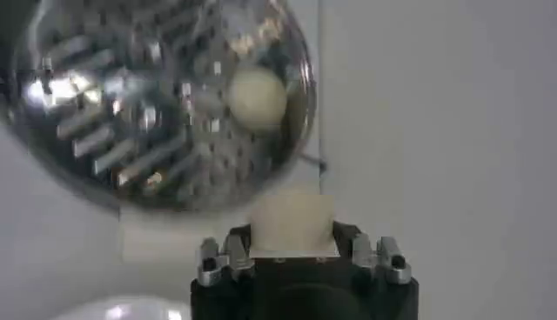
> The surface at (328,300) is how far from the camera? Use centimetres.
10.7 cm
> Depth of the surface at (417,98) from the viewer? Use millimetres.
601 mm
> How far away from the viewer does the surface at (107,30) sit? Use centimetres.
30.4 cm
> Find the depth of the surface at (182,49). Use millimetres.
339 mm
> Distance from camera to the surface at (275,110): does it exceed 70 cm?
no
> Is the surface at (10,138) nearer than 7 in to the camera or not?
no
